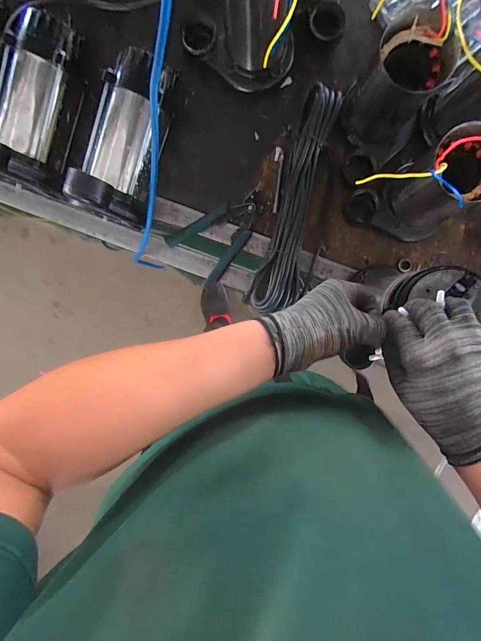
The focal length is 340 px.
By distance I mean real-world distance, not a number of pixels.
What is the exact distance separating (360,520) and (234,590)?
117mm

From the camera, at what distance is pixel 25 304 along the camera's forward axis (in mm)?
1440

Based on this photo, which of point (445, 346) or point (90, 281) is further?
point (90, 281)

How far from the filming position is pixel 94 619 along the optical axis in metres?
0.16

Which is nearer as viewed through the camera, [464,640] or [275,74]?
[464,640]

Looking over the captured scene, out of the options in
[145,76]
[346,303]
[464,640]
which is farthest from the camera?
[145,76]

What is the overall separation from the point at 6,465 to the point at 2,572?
7.6cm

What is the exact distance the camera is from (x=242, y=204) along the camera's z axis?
1.884ft

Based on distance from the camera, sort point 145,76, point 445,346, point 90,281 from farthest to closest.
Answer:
point 90,281
point 145,76
point 445,346

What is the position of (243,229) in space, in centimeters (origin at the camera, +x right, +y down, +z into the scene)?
(0.6, -15.3, 58.0)

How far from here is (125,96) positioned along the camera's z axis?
0.50m

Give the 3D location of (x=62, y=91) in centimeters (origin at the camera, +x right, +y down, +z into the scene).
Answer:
(-26.4, -34.0, 52.8)

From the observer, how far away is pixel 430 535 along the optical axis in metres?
0.25

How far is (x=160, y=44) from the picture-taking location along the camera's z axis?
1.040 ft

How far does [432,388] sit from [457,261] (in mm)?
397

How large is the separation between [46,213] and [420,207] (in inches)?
24.17

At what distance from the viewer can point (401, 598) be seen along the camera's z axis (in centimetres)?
20.2

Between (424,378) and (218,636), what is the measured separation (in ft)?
0.83

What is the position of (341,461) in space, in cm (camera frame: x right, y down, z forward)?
(8.8, 12.2, 28.9)

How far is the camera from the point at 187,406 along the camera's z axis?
0.977ft

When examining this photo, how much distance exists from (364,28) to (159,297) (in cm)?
109.0

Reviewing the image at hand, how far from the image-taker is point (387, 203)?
21.11 inches

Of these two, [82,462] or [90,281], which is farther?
[90,281]
